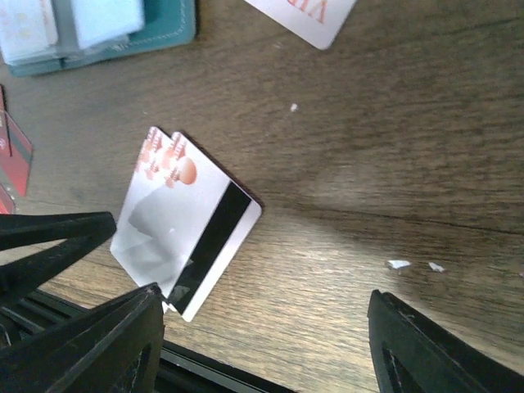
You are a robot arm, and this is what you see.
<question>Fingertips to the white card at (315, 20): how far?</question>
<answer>~91 millimeters</answer>
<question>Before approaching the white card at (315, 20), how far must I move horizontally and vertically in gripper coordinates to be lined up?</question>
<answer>15 millimeters right and 79 millimeters up</answer>
